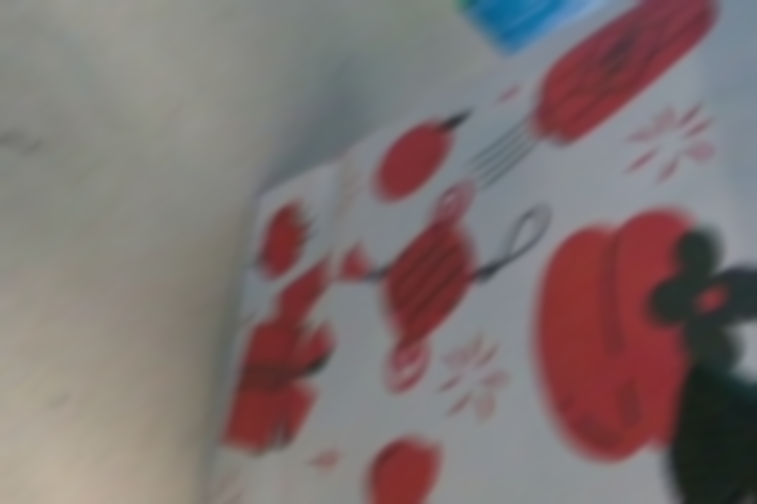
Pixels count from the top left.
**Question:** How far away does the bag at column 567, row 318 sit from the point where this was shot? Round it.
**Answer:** around 20 cm

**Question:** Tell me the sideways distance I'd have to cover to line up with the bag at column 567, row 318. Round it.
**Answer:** 7 cm to the right

